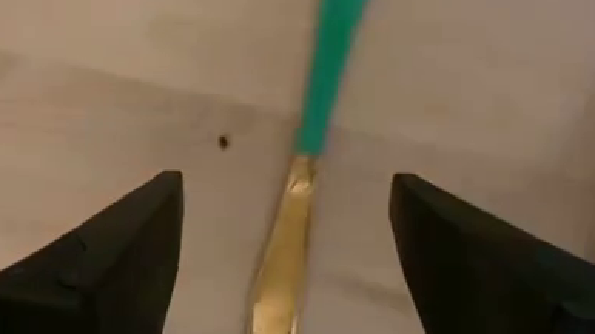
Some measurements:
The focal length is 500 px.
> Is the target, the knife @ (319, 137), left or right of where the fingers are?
right
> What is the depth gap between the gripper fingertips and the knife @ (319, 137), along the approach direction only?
66mm
